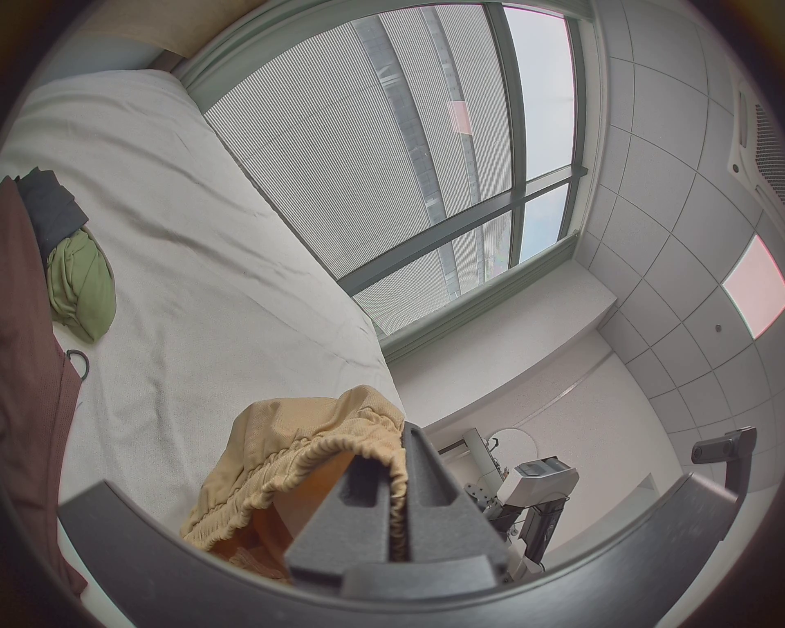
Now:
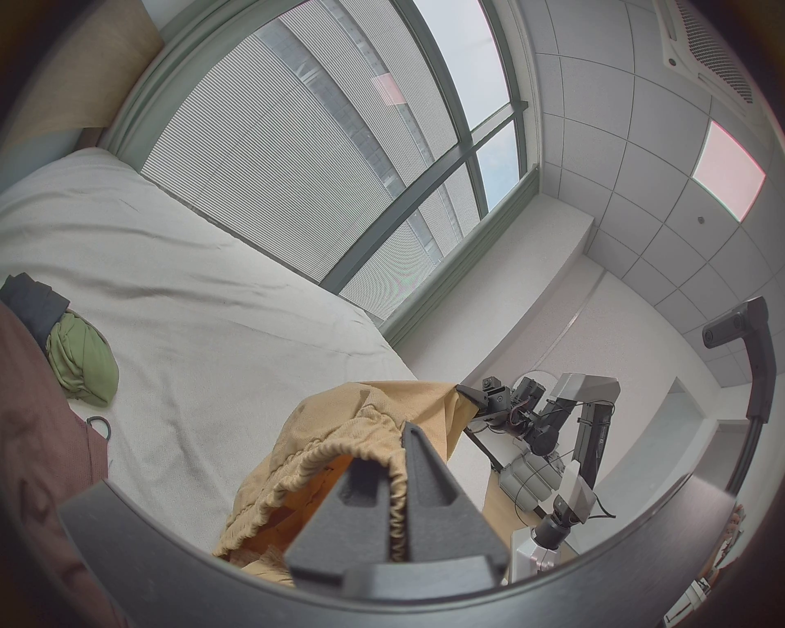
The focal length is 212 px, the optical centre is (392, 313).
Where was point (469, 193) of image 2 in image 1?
[505, 240]
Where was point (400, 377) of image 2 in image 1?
[387, 397]
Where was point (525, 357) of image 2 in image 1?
[510, 413]
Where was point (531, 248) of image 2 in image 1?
[549, 310]
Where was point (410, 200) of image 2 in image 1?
[448, 230]
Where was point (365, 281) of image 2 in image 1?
[381, 292]
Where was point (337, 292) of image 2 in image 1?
[352, 295]
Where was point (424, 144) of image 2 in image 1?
[475, 178]
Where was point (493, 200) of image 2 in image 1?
[526, 254]
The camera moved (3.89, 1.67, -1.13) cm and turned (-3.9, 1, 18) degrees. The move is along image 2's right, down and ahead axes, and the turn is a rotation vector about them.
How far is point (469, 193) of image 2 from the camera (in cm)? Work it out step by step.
Same point in image 1: (505, 240)
Lens distortion: too large to triangulate
Estimated depth ~ 179.0 cm
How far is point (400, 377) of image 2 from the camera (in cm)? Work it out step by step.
Same point in image 1: (387, 397)
Lens distortion: small
Without the rotation = (387, 397) rotated by (3.9, -1, -18) degrees = (407, 379)
Disparity in x = 407 - 400 = 7 px, too small to triangulate
Estimated depth ~ 113.3 cm
